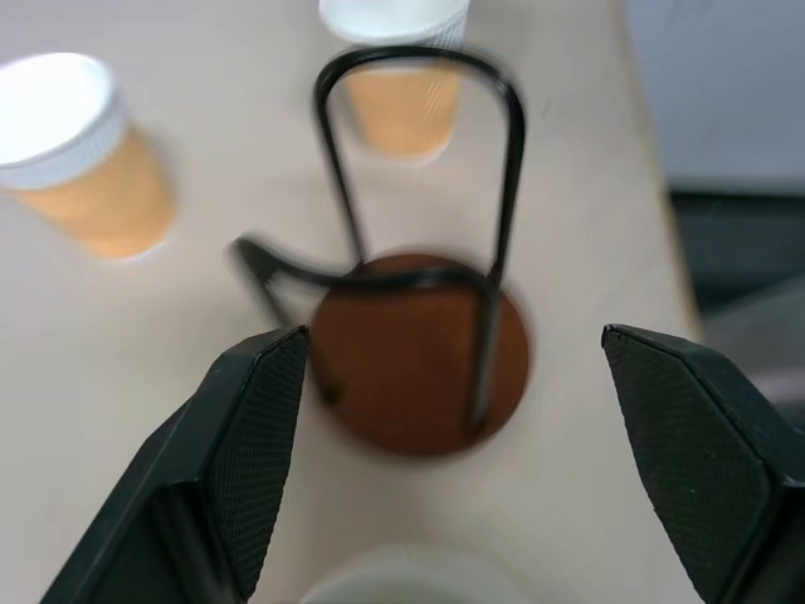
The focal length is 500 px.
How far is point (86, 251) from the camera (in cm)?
28.6
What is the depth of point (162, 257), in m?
0.279
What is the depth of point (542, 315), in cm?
24.1
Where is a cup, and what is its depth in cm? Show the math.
Location: (77, 162)
Opposite edges: (10, 192), (134, 127)
Size in pixels = sqrt((134 - 10)**2 + (192 - 127)**2) = 140 px
Real size ~ 6.1 cm
Distance = focal length * real size / size in pixels = 500 * 6.1 / 140 = 21.8 cm
